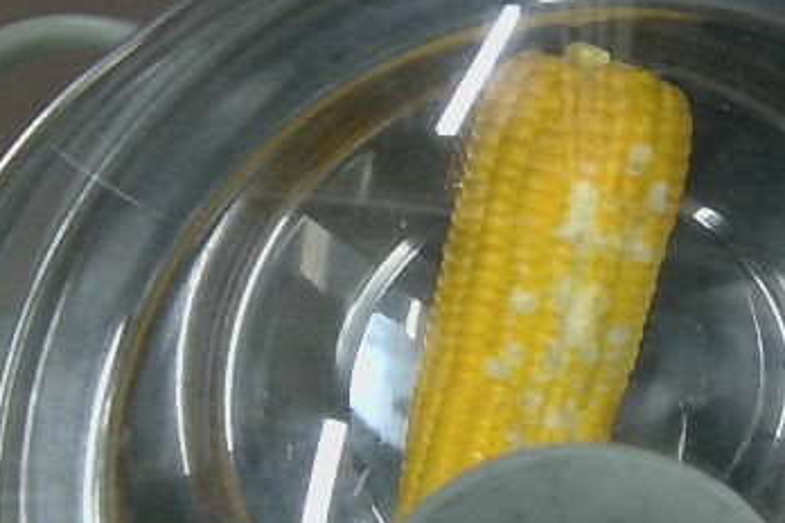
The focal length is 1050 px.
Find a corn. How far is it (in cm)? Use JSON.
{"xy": [576, 163], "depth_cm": 23.3}
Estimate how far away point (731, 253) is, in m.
0.29
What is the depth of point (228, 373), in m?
0.26
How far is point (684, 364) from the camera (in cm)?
30.2
